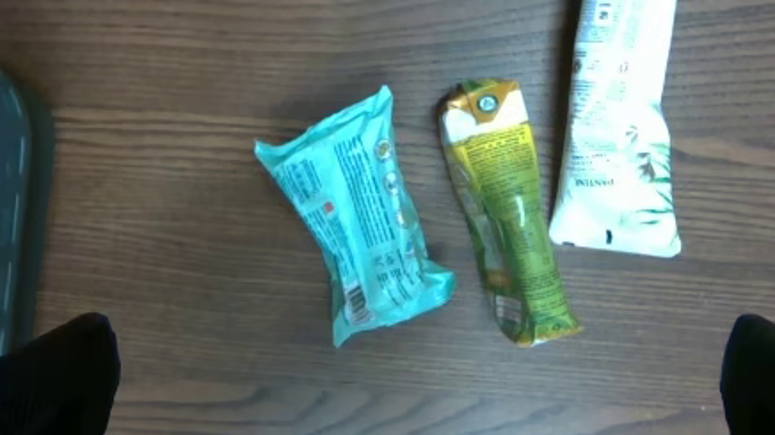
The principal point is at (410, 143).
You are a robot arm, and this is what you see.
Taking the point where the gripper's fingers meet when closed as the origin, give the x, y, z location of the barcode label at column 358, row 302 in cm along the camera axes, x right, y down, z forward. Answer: (-2.8, 5.4, 22.4)
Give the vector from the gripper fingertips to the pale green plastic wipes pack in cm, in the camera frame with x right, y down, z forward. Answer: (-4.1, -2.0, 22.1)
